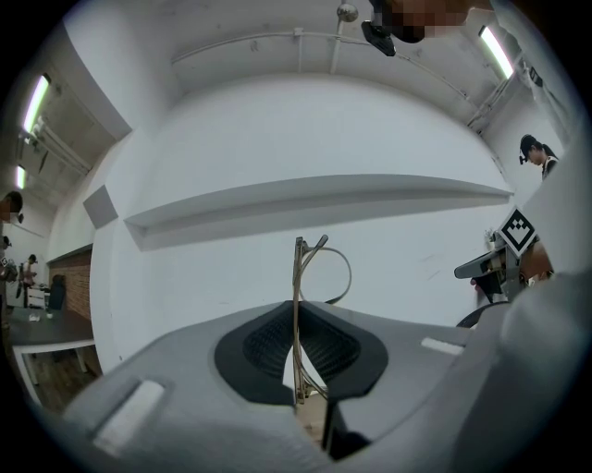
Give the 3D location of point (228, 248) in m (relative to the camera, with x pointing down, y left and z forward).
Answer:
(0.062, 0.313, 0.608)

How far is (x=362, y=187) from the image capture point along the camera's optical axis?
0.674 meters

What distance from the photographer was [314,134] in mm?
624

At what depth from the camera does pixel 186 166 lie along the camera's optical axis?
55.5 cm

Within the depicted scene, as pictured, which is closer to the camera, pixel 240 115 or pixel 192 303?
pixel 192 303

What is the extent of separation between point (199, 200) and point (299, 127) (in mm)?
626

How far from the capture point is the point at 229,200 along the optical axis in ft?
1.950

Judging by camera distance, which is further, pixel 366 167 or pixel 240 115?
pixel 240 115

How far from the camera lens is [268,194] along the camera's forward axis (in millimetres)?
611

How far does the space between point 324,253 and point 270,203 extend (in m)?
0.355

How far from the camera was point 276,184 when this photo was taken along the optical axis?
55.0 centimetres

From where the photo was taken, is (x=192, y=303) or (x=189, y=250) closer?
(x=192, y=303)

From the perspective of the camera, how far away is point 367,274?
1.918 feet

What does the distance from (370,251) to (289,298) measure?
0.433 metres

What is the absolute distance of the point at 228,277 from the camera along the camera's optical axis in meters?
0.566

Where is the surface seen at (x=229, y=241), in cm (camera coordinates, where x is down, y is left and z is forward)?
(3.3, 31.2, 61.7)

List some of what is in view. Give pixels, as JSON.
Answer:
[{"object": "glasses", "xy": [312, 269]}]

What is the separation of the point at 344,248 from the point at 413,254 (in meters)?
0.416
